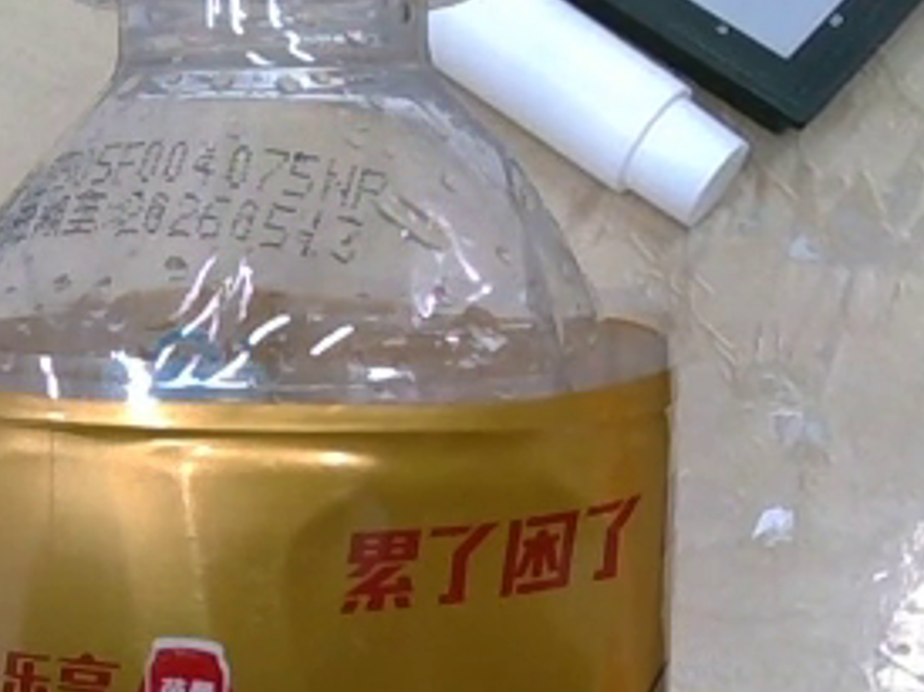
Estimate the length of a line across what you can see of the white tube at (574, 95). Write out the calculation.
True span ~ 3.1 cm
Endpoints: (545, 140), (615, 36)
Span in pixels = sqrt((615 - 545)**2 + (140 - 36)**2) = 125 px
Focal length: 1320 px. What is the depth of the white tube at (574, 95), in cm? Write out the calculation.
Depth = focal length * true span / span in pixels = 1320 * 3.1 / 125 = 32.7 cm
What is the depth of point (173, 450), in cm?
8.3
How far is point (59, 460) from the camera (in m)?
0.085
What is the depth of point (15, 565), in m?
0.088
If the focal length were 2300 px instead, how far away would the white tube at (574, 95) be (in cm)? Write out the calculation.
Depth = focal length * true span / span in pixels = 2300 * 3.1 / 125 = 57.0 cm
